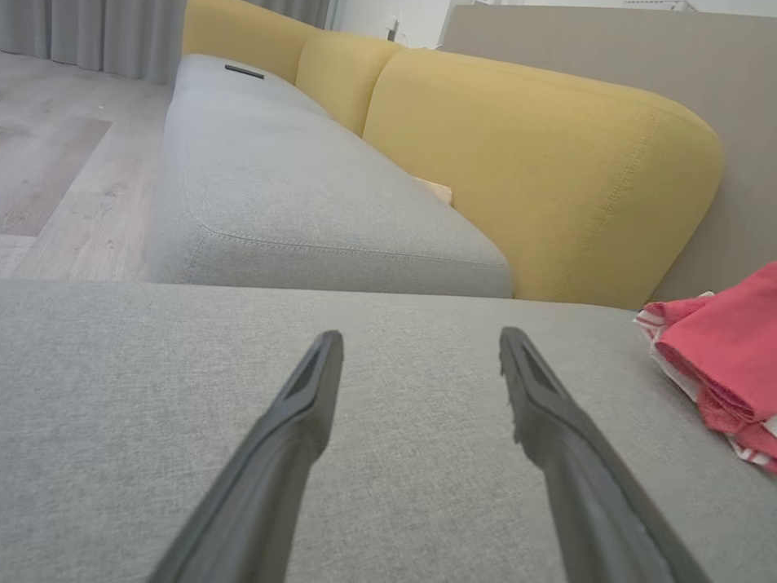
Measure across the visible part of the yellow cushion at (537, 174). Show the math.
Real size ≈ 44.4 cm
Endpoints: (514, 285), (559, 73)
Apparent size = √((559 - 514)² + (285 - 73)²) = 217 px
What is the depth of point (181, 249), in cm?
47.5
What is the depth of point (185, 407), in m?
0.19
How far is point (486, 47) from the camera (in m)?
1.42
